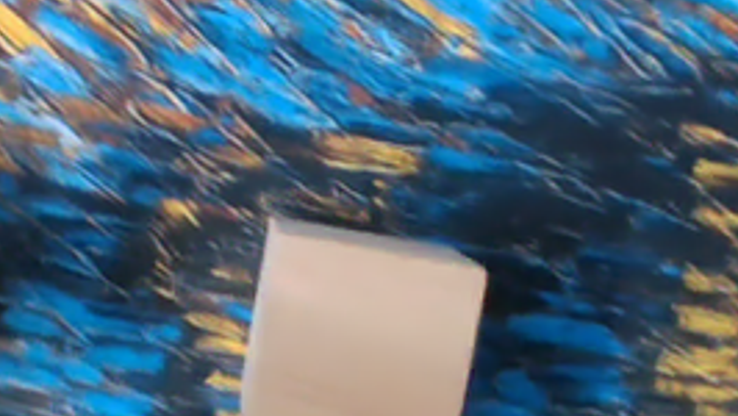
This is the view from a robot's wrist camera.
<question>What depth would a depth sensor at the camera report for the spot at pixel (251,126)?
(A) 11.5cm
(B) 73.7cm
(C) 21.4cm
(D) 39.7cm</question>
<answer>(D) 39.7cm</answer>
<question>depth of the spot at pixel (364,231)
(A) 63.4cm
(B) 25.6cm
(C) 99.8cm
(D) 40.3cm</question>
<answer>(D) 40.3cm</answer>
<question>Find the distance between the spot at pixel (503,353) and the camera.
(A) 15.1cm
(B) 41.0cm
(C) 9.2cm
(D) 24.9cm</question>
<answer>(B) 41.0cm</answer>
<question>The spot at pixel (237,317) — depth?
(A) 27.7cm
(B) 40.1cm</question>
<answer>(B) 40.1cm</answer>
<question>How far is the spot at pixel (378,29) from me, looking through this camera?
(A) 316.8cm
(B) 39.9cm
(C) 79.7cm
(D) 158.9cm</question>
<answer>(B) 39.9cm</answer>
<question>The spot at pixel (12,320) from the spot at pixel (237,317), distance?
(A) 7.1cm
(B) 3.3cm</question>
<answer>(A) 7.1cm</answer>
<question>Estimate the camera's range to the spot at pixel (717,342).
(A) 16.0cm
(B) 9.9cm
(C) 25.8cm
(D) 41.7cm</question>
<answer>(D) 41.7cm</answer>
